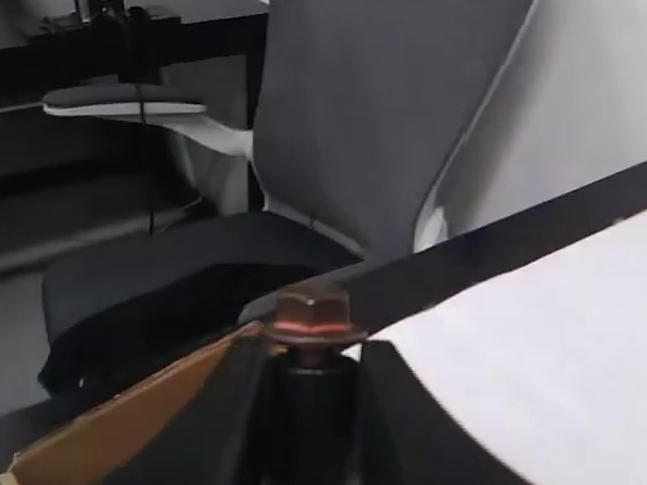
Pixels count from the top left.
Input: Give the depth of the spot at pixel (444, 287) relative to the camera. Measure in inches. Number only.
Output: 18.2
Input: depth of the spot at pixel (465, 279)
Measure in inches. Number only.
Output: 18.6
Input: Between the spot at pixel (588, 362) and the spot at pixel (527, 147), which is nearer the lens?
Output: spot at pixel (588, 362)
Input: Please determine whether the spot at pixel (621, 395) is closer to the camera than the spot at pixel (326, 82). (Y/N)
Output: Y
